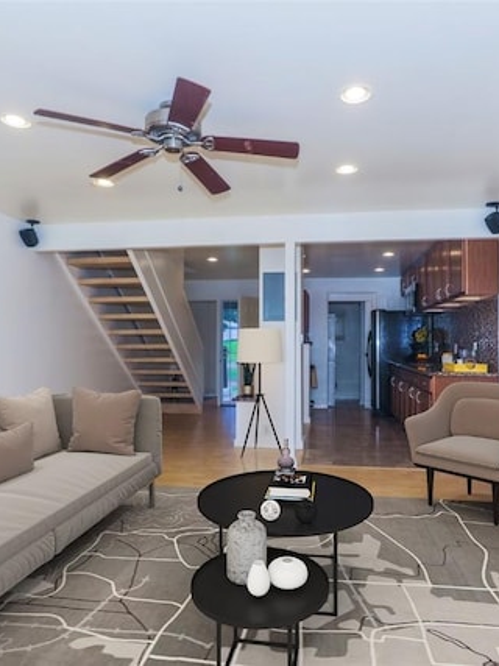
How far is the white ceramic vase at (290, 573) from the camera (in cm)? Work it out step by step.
Edges: (268, 573), (309, 573)
Actual span ≈ 15.2 cm
Span in pixels = 309 - 268 = 41 px
Focal length ≈ 450 px
Distance = focal length · actual span / span in pixels = 450 · 15.2 / 41 = 166.8 cm
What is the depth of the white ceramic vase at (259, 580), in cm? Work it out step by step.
Edges: (261, 560), (256, 597)
Actual span ≈ 13.6 cm
Span in pixels = √((261 - 256)² + (597 - 560)²) = 37 px
Distance = focal length · actual span / span in pixels = 450 · 13.6 / 37 = 165.4 cm
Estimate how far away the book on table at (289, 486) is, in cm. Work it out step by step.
Edges: (266, 490), (315, 489)
Actual span ≈ 26.1 cm
Span in pixels = √((315 - 266)² + (490 - 489)²) = 49 px
Distance = focal length · actual span / span in pixels = 450 · 26.1 / 49 = 239.7 cm
